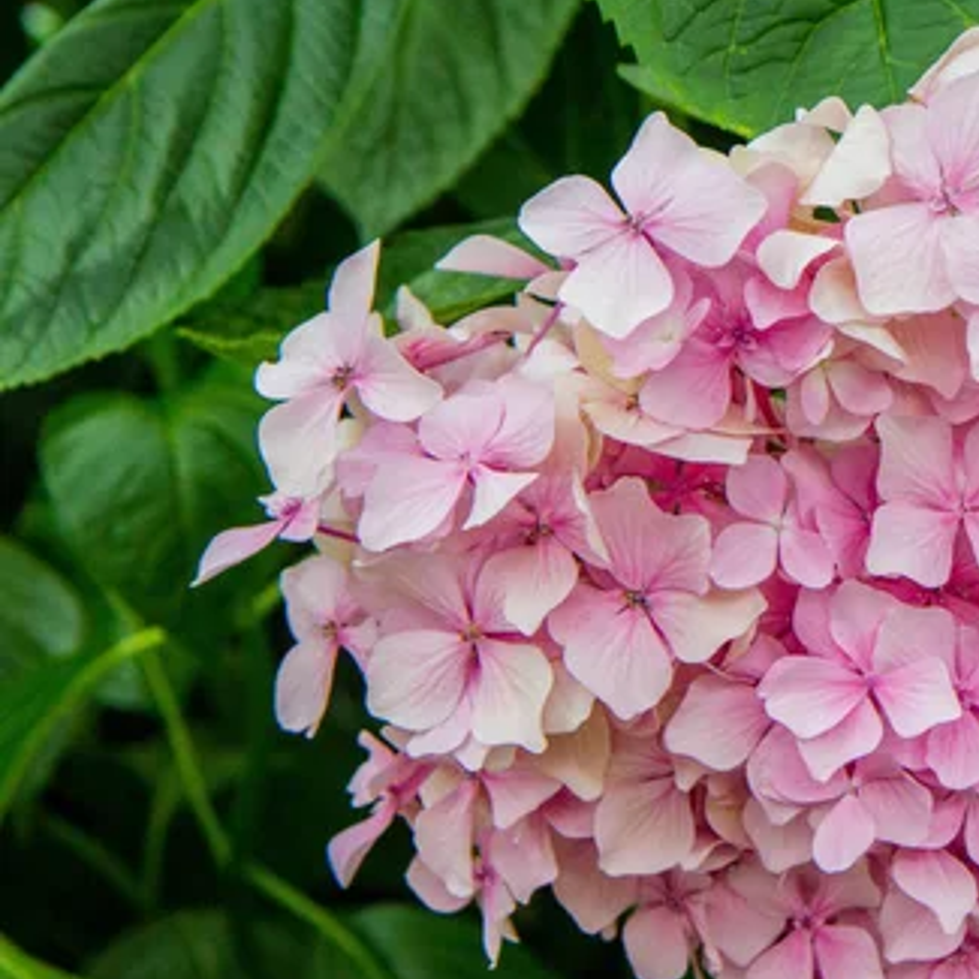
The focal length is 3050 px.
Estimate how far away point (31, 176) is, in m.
0.45
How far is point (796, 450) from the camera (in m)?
0.37
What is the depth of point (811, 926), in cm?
38.7
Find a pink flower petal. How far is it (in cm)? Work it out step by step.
Pixel: (613, 649)
Endpoints: (567, 600), (655, 703)
Apparent span = √((655 - 567)² + (703 - 600)²) = 135 px
Real span ≈ 1.6 cm
Distance from the camera = focal length × real span / apparent span = 3050 × 1.6 / 135 = 36.1 cm
